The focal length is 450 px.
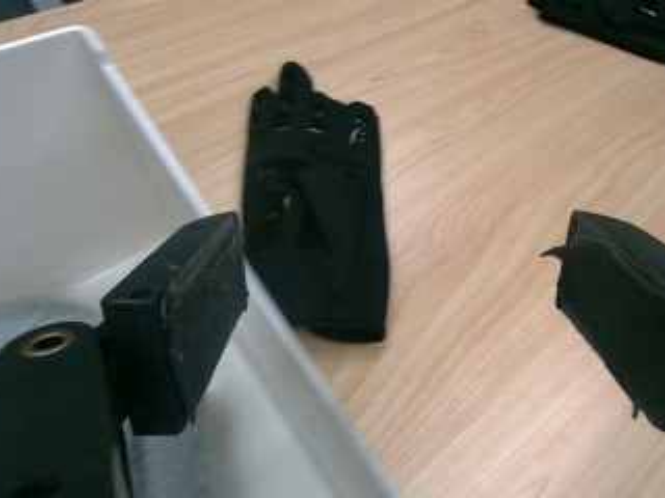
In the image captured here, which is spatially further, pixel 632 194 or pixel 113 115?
pixel 632 194

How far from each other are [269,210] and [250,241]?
0.023 m

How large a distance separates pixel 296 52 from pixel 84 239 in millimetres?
228

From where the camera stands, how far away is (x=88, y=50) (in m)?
0.177

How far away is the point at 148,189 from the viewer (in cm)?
24.9

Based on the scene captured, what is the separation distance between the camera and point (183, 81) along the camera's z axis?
1.150 feet

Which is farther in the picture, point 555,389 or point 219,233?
point 555,389

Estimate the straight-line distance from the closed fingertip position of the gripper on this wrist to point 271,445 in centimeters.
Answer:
17.1

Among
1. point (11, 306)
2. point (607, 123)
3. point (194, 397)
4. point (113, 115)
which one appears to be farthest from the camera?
point (607, 123)

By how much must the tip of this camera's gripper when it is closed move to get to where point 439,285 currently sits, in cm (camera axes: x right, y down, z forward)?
(5.1, 2.2, 18.4)

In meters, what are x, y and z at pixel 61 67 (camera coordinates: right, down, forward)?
(-0.102, -0.069, 0.179)

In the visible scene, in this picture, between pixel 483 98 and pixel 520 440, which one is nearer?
pixel 520 440

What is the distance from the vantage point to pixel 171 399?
0.249 ft

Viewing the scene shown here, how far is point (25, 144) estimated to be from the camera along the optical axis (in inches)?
7.68

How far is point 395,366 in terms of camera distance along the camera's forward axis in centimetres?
26.8

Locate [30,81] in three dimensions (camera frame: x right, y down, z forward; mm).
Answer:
(-112, -62, 178)

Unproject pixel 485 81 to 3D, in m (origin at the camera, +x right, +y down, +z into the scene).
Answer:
(0.136, -0.148, 0.389)

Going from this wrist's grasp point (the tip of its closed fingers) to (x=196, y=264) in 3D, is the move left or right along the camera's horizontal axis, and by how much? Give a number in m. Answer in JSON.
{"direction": "left", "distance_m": 0.044}

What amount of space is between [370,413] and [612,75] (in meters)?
0.396

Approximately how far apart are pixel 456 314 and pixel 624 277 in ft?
0.704

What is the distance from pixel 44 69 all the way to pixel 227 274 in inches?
5.40

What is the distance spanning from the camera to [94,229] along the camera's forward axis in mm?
248

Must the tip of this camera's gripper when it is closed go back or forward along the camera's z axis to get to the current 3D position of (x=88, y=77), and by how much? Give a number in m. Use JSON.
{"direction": "forward", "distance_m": 0.077}

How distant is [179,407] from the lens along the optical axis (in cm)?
7.7

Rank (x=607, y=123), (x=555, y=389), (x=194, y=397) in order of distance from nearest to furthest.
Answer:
(x=194, y=397)
(x=555, y=389)
(x=607, y=123)

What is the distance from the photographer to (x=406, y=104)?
365 mm

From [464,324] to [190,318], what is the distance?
23.4 centimetres
